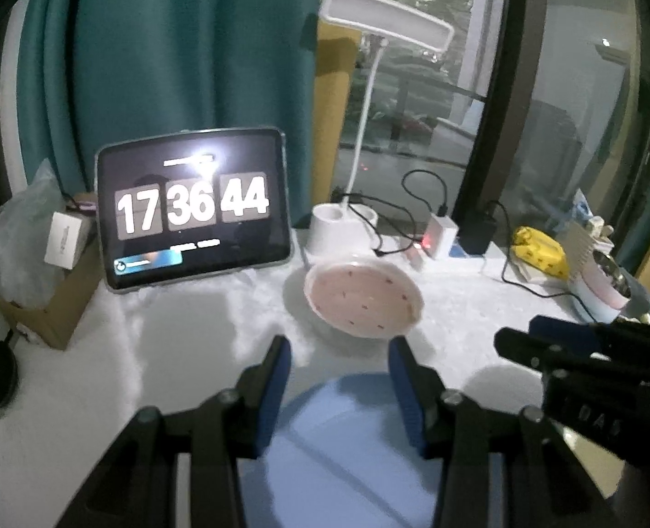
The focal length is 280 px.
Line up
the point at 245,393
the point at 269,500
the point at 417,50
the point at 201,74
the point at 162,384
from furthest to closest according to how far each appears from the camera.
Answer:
1. the point at 417,50
2. the point at 201,74
3. the point at 162,384
4. the point at 269,500
5. the point at 245,393

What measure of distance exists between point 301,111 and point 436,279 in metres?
0.301

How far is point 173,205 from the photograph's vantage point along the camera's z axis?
0.294 m

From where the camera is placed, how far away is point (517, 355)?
0.407 ft

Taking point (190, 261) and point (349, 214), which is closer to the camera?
point (190, 261)

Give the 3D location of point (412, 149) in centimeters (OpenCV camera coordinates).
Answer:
(17.4, -23.4, 51.7)

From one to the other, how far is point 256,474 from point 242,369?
111mm

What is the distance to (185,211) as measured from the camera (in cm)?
30.2

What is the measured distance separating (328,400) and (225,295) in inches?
7.19

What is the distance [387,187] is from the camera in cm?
56.9

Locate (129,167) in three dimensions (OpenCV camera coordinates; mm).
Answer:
(-233, -116, 262)

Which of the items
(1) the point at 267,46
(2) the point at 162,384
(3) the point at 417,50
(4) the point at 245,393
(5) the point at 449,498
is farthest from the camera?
(3) the point at 417,50

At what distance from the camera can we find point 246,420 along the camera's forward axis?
0.072 meters

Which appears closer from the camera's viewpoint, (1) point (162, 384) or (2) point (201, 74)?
(1) point (162, 384)

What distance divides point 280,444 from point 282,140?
13.25 inches

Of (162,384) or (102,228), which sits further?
(102,228)

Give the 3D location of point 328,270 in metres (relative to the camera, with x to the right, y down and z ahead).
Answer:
(0.004, 0.007, 0.311)

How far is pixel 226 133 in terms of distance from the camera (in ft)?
1.012

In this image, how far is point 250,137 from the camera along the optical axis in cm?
32.2

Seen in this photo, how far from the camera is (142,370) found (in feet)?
0.722

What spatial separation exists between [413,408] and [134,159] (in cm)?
36.0

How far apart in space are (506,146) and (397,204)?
0.910 ft

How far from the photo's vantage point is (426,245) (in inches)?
16.13
